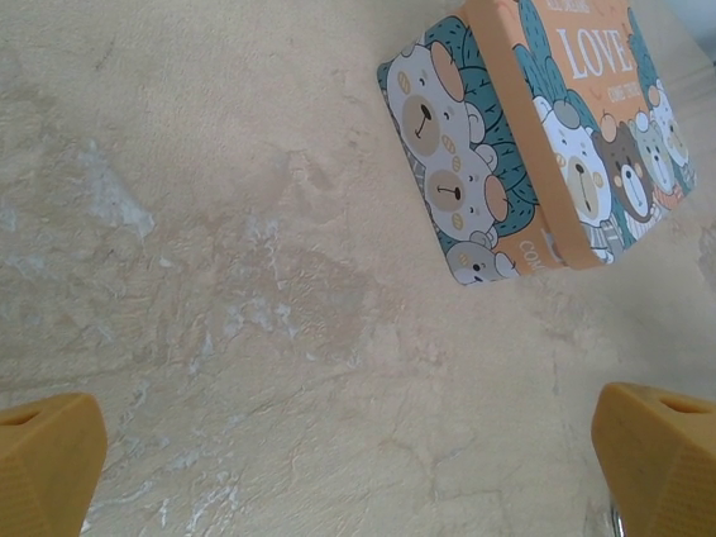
> The box seen at (528, 103): left or right of the hand?
Right
> Going 4 inches along the direction the fingers point: short of the box seen at (528, 103) still? (yes/no)
Yes
